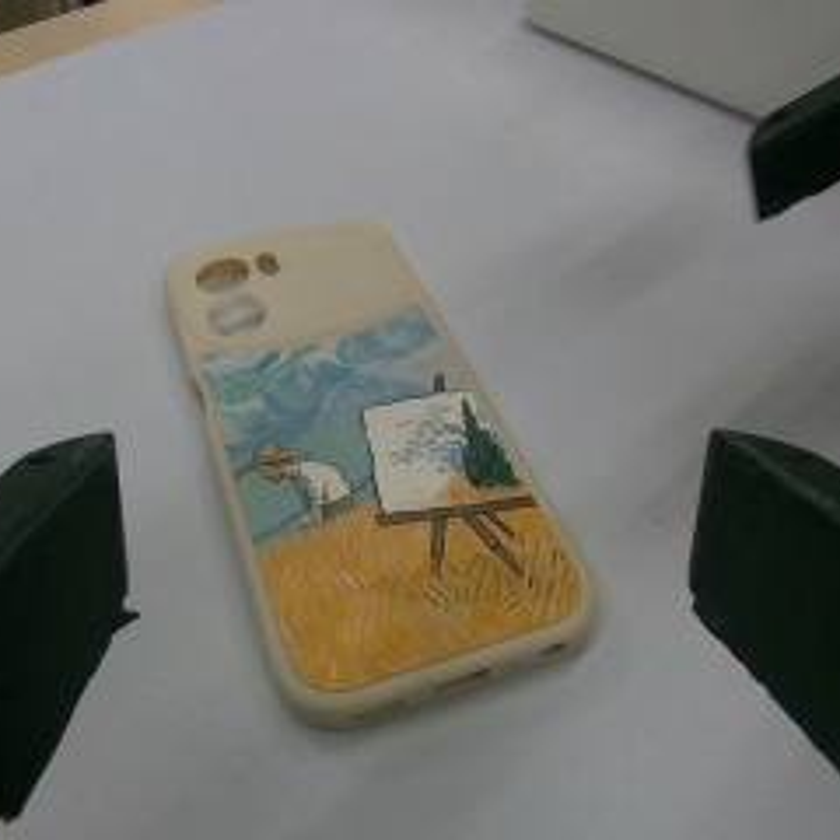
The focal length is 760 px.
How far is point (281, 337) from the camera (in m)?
0.239
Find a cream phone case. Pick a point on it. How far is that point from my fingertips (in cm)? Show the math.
Where the fingertips would meet: pixel (415, 470), depth: about 11.4 cm
Cream phone case: pixel (418, 586), depth: about 18.1 cm
Forward = object depth - fingertip depth = 18.1 - 11.4 = 6.7 cm
Right of the fingertips: about 0.7 cm
Down from the fingertips: about 3.2 cm
Straight-line distance = sqrt(forward^2 + right^2 + down^2) = sqrt(6.7^2 + 0.7^2 + 3.2^2) = 7.5 cm
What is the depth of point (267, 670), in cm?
18.0
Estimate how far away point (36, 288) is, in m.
0.266
